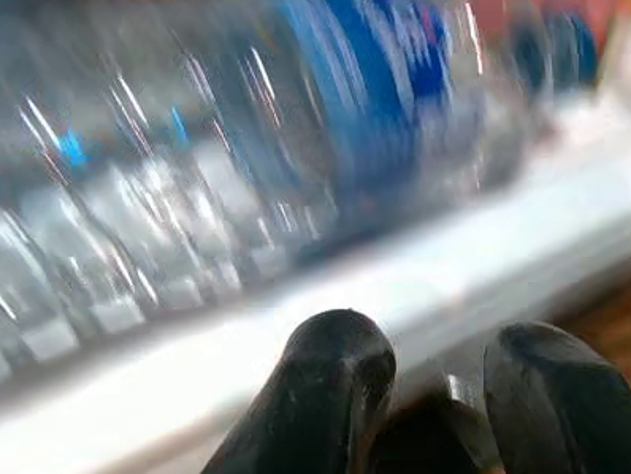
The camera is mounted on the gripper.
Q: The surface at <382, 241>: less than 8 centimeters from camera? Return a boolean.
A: False
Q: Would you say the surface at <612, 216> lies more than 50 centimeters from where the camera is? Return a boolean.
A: False
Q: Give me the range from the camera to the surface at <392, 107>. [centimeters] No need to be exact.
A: 14 centimeters.
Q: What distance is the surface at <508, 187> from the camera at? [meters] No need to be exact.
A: 0.20 meters.
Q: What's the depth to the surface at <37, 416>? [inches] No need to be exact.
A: 5 inches.
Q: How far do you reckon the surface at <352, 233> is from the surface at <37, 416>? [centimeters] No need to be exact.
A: 8 centimeters.
